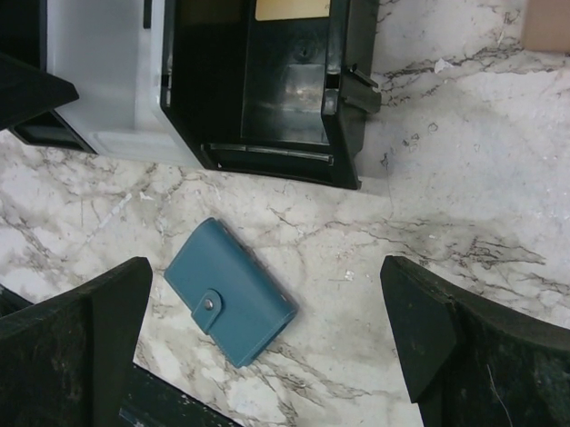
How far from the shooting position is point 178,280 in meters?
0.334

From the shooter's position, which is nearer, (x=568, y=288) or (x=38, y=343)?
(x=38, y=343)

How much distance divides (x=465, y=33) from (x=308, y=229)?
161mm

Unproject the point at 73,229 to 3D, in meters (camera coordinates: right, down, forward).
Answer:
(-0.235, 0.018, 0.434)

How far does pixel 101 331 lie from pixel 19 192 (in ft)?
1.538

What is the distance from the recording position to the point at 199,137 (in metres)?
0.275

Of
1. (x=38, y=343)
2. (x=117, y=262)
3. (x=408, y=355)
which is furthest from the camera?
(x=117, y=262)

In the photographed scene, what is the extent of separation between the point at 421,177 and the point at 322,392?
0.588 ft

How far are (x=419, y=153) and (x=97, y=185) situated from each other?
0.320 m

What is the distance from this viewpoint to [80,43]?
0.311 meters

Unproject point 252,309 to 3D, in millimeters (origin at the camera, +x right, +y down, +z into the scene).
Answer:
(-25, 73, 301)

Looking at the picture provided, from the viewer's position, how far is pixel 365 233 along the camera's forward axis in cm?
27.3

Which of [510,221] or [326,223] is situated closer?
[510,221]

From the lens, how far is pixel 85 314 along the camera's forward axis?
0.098m

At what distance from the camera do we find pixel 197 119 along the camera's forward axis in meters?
0.269

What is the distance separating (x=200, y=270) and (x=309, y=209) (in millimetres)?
104

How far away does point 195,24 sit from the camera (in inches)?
10.00

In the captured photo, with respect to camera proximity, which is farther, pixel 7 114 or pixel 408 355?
pixel 7 114

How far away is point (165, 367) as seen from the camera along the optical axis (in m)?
0.385

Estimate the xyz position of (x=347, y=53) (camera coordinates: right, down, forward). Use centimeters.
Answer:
(3.1, -7.9, 19.4)

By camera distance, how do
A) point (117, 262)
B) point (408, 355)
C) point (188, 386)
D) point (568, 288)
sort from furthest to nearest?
point (117, 262) → point (188, 386) → point (568, 288) → point (408, 355)

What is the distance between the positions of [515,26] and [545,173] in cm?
8.4

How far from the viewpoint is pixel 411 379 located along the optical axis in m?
0.119
